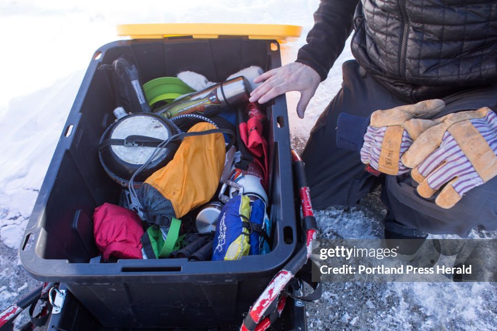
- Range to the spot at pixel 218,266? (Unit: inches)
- 35.5 inches
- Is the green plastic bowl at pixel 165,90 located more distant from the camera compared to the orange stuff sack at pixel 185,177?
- yes
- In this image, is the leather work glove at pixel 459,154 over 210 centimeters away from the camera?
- no
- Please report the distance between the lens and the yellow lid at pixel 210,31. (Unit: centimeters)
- 130.5 centimeters
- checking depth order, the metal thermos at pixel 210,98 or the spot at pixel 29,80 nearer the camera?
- the metal thermos at pixel 210,98
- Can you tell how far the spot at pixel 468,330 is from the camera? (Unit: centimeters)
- 123.0 centimeters
